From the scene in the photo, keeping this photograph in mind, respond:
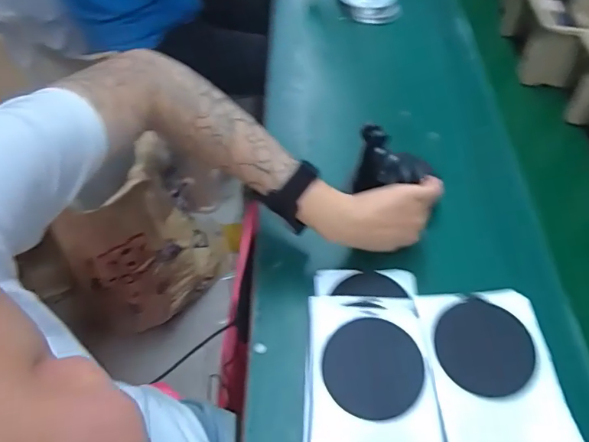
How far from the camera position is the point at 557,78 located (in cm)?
71.9

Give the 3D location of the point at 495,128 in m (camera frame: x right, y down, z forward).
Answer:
(0.280, -0.130, 0.635)

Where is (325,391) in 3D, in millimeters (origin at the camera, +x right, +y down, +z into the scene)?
(28, 153, 409)

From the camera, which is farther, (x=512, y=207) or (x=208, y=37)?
(x=208, y=37)

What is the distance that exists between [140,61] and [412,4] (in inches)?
24.24

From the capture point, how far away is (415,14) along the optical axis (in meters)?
0.815

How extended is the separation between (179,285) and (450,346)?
0.808 m

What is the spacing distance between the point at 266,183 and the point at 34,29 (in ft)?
2.998

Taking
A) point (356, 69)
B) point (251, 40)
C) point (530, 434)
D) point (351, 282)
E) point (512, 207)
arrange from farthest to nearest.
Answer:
point (251, 40)
point (356, 69)
point (512, 207)
point (351, 282)
point (530, 434)

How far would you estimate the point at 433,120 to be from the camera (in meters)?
0.664

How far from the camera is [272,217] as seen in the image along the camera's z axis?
552 mm

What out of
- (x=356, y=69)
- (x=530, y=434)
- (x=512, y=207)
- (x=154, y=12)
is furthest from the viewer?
(x=154, y=12)

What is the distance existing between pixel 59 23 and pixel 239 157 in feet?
2.825

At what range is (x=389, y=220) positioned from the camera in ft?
1.489

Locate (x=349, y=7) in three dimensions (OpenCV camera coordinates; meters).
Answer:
(0.101, -0.389, 0.828)

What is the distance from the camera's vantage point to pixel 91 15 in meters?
1.001

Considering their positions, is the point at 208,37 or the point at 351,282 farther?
the point at 208,37

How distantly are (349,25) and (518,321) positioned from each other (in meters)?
0.596

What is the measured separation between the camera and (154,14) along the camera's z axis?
1001mm

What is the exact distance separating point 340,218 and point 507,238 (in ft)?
1.137

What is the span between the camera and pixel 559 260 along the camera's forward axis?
2.200 ft

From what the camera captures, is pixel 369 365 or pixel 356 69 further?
pixel 356 69

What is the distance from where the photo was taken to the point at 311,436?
394 mm
